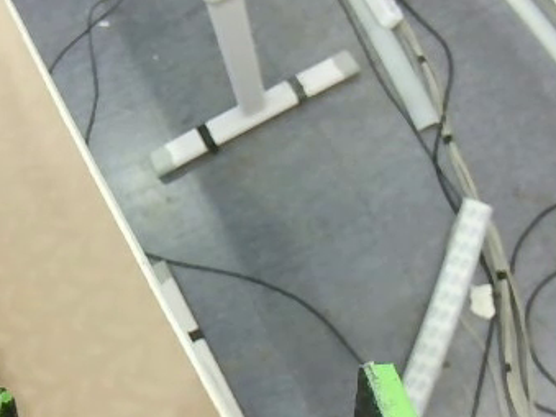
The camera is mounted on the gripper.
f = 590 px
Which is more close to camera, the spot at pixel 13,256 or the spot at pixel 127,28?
spot at pixel 13,256

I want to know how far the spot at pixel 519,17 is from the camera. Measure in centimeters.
135

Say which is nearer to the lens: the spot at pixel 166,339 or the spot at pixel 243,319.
spot at pixel 166,339

